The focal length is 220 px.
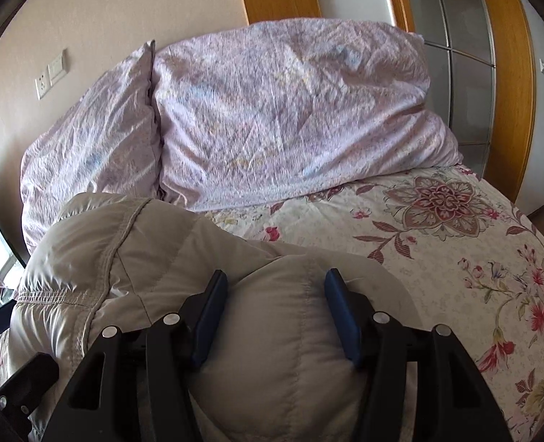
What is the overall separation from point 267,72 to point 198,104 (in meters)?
0.116

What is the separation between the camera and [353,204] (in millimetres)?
286

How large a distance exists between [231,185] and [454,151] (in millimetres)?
418

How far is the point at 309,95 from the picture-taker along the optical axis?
27.8 centimetres

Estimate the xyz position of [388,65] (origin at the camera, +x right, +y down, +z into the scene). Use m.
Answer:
(0.206, -0.277, 0.285)

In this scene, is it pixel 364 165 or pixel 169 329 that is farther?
pixel 364 165

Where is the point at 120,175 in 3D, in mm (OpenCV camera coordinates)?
(-274, -82, 328)

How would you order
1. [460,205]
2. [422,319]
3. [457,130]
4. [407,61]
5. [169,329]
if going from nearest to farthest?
1. [169,329]
2. [422,319]
3. [460,205]
4. [407,61]
5. [457,130]

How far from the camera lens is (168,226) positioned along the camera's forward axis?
139 mm

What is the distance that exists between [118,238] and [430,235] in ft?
0.975

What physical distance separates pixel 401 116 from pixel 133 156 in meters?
0.458

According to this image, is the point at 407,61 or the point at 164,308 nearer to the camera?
the point at 164,308

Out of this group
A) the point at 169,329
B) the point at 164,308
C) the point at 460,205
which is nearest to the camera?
the point at 169,329

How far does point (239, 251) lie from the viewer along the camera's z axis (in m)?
0.135

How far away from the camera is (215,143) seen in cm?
32.2

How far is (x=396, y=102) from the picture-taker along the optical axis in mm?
287

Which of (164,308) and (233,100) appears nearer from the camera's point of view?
(164,308)

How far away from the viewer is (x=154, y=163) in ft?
1.132

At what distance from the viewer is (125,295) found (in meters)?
0.093

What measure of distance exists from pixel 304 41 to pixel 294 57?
53mm

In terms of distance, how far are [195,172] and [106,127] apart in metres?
0.211

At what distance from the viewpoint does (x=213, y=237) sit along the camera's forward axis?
5.66 inches

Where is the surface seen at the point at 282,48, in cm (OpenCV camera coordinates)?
(1.5, -26.8, 27.0)
